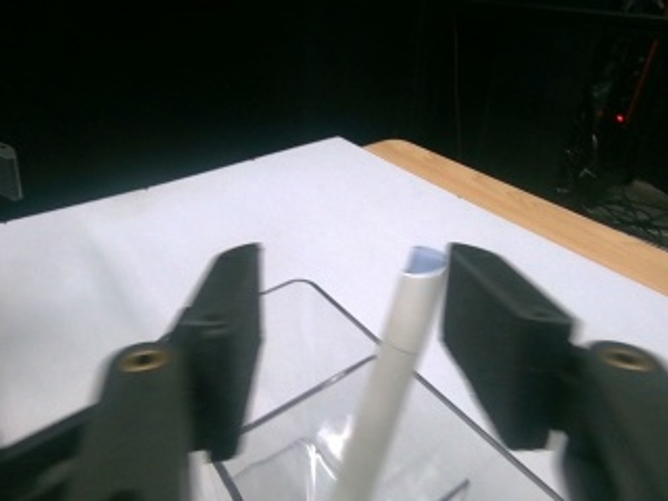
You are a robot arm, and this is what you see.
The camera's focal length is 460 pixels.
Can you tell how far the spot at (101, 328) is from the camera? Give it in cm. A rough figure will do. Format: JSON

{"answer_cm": 29}

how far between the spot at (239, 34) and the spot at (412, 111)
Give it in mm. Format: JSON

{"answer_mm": 635}

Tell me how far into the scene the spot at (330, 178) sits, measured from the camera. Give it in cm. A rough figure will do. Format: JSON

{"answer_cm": 49}

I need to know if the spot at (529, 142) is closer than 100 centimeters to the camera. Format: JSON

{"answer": false}

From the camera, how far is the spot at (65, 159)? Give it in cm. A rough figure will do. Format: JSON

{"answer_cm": 63}

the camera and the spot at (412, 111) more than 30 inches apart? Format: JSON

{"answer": true}

